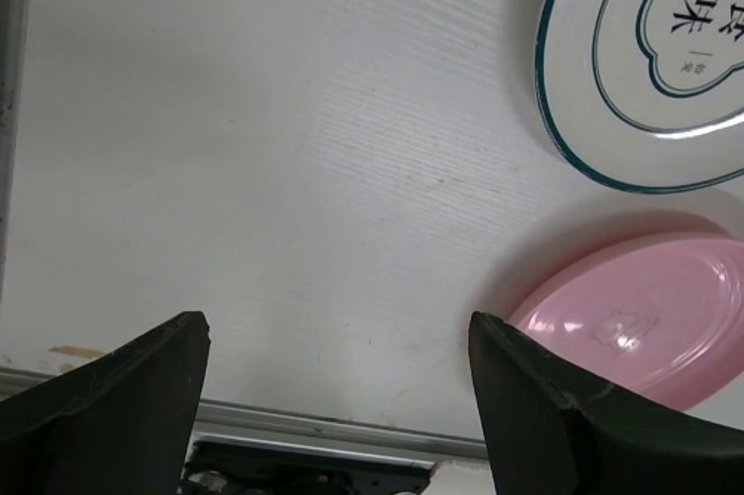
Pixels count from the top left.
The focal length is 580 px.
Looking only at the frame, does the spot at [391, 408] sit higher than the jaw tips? Nope.
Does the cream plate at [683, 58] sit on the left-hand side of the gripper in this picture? Nope.
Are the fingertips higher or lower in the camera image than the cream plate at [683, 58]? Lower.
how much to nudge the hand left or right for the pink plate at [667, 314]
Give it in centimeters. Right 22.1 cm.
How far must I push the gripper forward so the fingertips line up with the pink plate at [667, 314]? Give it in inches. 5.4 in.
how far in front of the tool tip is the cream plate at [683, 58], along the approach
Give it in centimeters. 16.0 cm.
